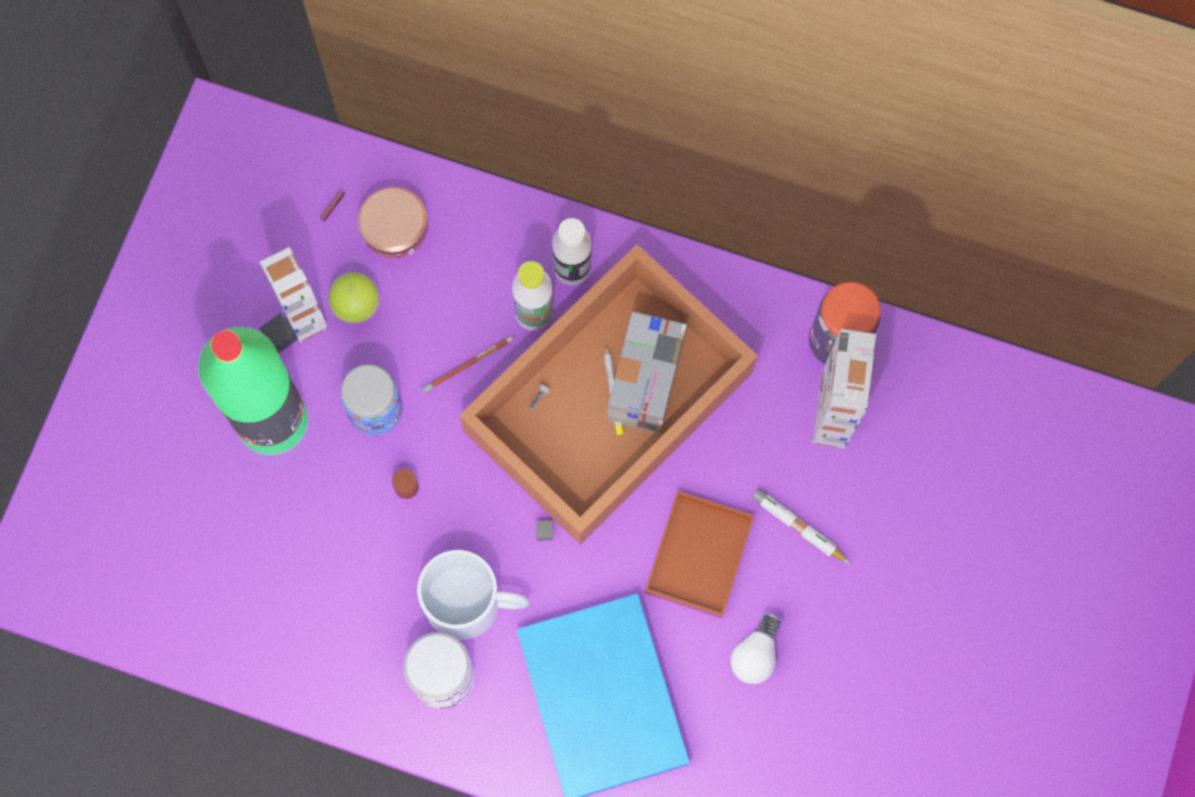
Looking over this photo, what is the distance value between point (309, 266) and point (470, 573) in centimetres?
43.7

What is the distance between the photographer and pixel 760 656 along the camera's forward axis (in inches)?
85.58

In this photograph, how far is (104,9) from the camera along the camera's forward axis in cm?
325.9

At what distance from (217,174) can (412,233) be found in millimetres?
269

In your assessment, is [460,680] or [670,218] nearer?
[460,680]

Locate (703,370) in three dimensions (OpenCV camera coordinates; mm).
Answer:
(129, -35, 2314)

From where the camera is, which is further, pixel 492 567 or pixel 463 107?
pixel 463 107

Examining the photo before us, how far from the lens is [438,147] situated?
3165mm

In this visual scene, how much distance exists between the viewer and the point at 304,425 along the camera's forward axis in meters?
2.279

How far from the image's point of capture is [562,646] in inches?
86.04

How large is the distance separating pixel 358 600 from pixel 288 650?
10.1cm

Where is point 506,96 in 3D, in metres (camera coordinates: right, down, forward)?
(-0.138, -0.457, 2.864)

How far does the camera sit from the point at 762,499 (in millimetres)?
2259

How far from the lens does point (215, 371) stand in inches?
80.04

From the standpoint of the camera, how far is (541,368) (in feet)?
7.569

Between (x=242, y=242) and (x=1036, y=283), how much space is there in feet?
3.965

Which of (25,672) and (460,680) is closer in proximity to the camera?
(460,680)
